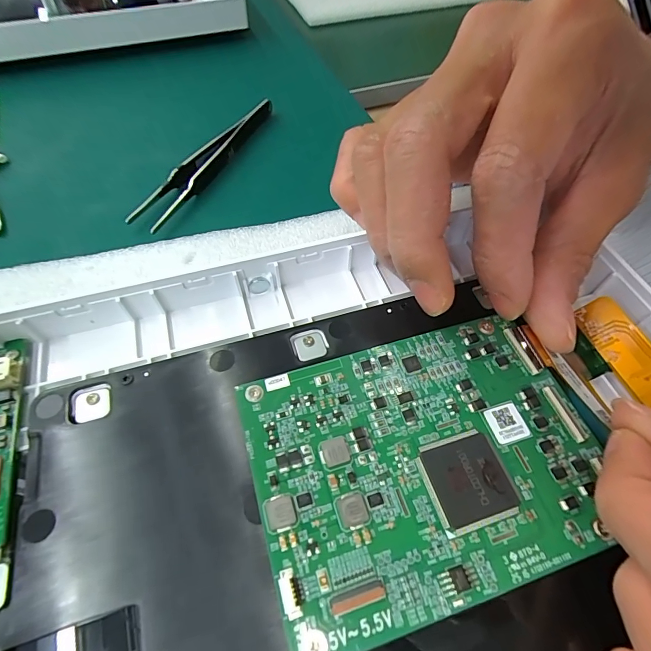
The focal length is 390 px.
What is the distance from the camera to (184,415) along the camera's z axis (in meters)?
0.116

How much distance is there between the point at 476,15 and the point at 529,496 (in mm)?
136

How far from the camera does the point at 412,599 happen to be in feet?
0.294

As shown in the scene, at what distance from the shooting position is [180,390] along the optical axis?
0.120m

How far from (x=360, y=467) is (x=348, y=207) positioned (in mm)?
93

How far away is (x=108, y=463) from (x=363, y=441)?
0.235ft

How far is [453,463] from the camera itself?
0.105m

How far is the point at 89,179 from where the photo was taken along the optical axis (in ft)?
0.663

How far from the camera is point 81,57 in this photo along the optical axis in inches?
10.39

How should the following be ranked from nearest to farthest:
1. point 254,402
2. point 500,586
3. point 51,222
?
point 500,586, point 254,402, point 51,222

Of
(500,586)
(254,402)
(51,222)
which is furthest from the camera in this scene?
(51,222)

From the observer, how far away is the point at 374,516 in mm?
99

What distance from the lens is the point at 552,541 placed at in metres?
0.097

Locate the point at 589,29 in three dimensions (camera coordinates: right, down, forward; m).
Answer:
(0.065, -0.072, 0.095)

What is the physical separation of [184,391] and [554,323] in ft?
0.377

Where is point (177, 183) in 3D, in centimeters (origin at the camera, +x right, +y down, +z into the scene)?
(-7.4, -7.1, 19.4)

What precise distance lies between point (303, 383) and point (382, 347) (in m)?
0.028

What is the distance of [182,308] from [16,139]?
0.584 ft

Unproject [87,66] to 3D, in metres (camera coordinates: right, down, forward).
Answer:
(-0.163, -0.177, 0.264)

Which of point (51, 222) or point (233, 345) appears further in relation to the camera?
point (51, 222)

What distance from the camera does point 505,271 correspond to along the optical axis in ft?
0.371

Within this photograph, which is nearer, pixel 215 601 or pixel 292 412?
pixel 215 601
